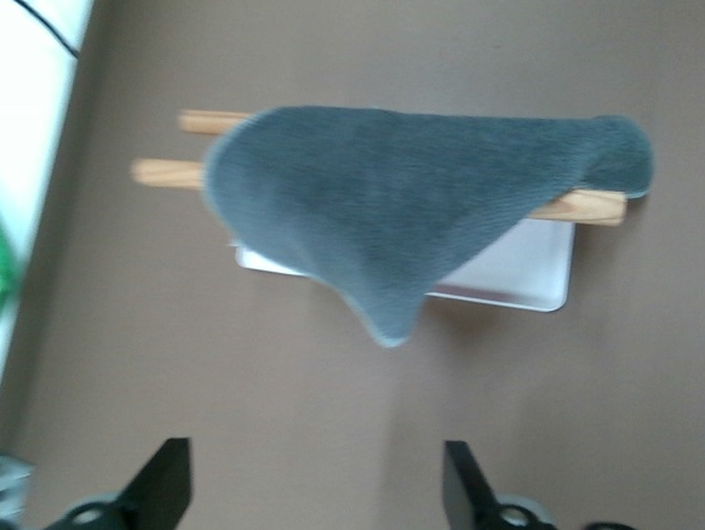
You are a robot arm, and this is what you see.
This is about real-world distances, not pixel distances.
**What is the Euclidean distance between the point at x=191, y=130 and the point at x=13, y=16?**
374 mm

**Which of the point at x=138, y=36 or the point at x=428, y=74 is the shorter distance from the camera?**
the point at x=428, y=74

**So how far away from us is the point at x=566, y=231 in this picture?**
309 mm

